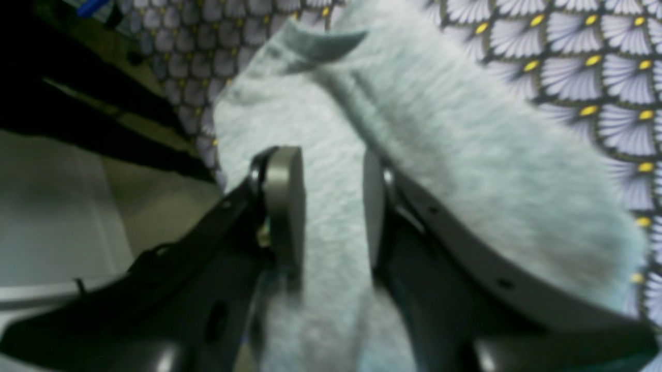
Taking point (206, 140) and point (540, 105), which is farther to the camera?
point (206, 140)

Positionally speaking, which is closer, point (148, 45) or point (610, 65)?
point (610, 65)

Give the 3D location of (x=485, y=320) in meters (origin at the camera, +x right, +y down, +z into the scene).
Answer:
(0.030, 0.026, 0.056)

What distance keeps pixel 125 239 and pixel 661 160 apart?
1.671 m

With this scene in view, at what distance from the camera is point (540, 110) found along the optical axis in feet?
0.514

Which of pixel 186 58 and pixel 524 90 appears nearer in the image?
pixel 524 90

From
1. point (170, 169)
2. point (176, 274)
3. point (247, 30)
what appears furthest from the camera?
point (170, 169)

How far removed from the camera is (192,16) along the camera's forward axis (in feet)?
0.889

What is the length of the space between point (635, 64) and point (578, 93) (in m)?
0.029

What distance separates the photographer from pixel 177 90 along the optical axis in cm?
26.4

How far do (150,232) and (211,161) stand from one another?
49.76 inches

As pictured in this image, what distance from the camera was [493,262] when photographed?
0.202ft

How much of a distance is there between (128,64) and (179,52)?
1619 mm

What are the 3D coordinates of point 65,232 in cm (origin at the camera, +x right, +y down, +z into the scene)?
(-112.5, 19.3, 118.5)

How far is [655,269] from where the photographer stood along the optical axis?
132mm

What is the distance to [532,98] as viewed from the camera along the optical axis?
15.8cm

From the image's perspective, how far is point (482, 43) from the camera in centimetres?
16.9

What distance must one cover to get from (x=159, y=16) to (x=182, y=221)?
1.074 meters

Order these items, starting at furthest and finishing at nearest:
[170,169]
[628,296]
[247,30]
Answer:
[170,169]
[247,30]
[628,296]

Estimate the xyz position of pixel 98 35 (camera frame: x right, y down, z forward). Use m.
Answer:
(-1.363, -0.879, 1.631)

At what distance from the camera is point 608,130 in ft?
0.481

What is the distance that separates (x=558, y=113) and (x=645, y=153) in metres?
0.043

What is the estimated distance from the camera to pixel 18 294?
0.172 meters
